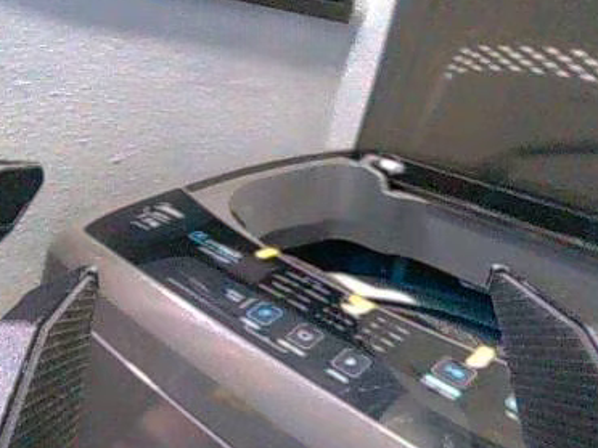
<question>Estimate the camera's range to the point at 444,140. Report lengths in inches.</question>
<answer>The point at 444,140 sits about 27.3 in away.</answer>
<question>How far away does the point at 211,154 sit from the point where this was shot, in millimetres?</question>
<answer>Maybe 764 mm.</answer>
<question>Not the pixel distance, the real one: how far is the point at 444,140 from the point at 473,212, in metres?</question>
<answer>~0.112 m</answer>
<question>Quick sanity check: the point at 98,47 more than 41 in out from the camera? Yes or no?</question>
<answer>No</answer>
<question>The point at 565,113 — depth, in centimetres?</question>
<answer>About 62.6 cm from the camera.</answer>
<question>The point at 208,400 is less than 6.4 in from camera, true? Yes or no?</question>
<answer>No</answer>
